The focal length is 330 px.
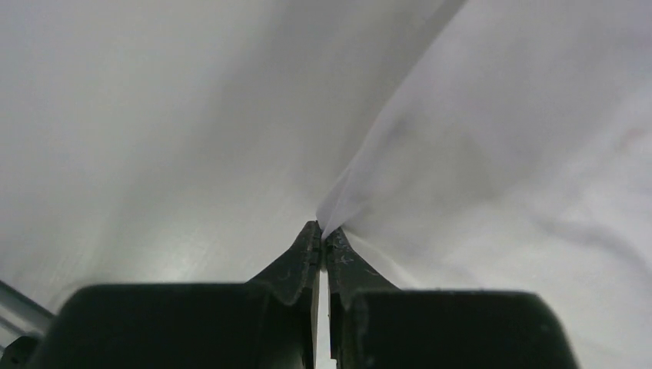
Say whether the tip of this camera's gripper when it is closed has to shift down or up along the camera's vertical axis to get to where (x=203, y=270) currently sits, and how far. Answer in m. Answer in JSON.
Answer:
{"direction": "down", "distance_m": 0.030}

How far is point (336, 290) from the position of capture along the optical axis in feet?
0.247

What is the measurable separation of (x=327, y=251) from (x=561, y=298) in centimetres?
13.1

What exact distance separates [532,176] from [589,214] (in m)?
0.032

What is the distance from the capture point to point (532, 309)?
33 millimetres

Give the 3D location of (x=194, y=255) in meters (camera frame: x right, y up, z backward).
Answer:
(-0.077, -0.039, -0.191)

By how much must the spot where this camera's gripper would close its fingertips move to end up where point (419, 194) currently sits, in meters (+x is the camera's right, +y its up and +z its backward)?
(0.045, 0.016, -0.006)

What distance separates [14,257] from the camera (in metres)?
0.216

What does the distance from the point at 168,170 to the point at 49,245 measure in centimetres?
10.8

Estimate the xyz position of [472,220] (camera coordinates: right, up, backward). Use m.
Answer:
(0.069, -0.015, -0.156)

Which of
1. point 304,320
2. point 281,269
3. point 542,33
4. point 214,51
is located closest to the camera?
point 304,320

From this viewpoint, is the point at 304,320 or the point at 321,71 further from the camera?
the point at 321,71

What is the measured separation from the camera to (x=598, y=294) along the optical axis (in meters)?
0.160

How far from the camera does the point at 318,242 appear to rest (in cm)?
11.8

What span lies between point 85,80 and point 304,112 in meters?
0.114

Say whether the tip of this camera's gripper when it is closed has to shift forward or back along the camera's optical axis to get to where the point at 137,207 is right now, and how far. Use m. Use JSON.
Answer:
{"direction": "forward", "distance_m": 0.037}

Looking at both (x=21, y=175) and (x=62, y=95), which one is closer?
(x=62, y=95)

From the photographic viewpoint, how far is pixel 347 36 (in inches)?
5.52

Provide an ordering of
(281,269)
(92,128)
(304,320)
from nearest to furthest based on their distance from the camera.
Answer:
1. (304,320)
2. (281,269)
3. (92,128)

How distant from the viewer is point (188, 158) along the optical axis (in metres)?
0.171

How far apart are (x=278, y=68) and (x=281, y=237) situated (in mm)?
85

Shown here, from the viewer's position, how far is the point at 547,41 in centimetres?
13.0

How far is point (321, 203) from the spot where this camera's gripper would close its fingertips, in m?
0.021

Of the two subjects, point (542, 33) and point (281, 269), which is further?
point (542, 33)

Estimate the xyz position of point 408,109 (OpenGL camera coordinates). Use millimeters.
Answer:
(36, 35, -145)

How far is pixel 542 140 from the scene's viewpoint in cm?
14.0

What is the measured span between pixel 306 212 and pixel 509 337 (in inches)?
5.59
